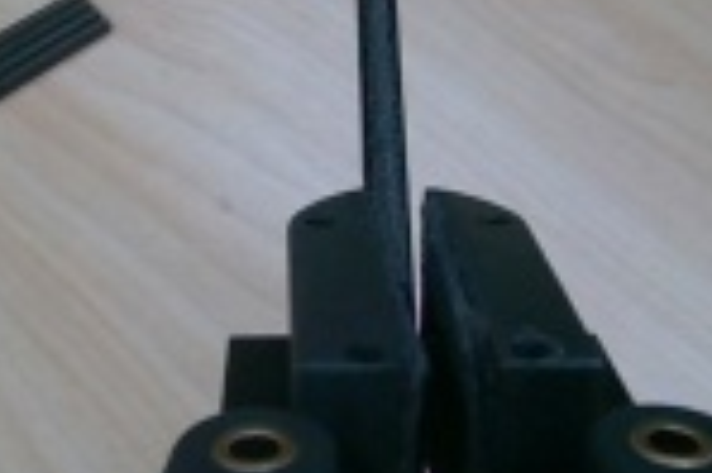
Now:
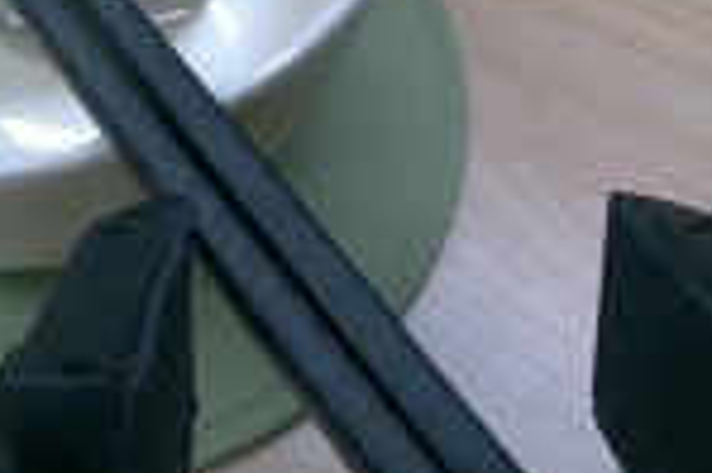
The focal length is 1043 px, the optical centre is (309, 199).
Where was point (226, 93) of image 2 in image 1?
out of view
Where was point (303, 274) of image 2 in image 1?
moved
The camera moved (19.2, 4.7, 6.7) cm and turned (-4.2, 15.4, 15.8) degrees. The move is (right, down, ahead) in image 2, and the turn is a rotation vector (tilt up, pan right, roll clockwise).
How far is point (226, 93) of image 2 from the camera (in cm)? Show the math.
Match in image 1: out of view, so can't triangulate
Estimated depth ≈ 10.7 cm
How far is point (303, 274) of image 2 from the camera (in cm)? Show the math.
Match in image 1: it moved, so can't triangulate
Estimated depth ≈ 9.3 cm
